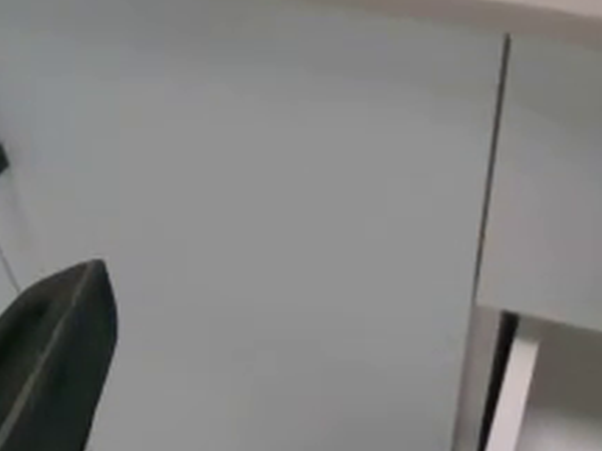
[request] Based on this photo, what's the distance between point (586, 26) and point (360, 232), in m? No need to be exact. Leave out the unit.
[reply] 0.22
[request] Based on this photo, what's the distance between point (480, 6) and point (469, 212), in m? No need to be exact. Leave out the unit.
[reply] 0.15
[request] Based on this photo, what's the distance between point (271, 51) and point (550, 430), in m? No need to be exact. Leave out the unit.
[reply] 0.41
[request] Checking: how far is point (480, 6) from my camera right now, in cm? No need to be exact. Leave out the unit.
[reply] 45
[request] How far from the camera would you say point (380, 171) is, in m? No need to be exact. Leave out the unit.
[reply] 0.56
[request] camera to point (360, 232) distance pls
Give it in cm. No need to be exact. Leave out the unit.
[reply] 60
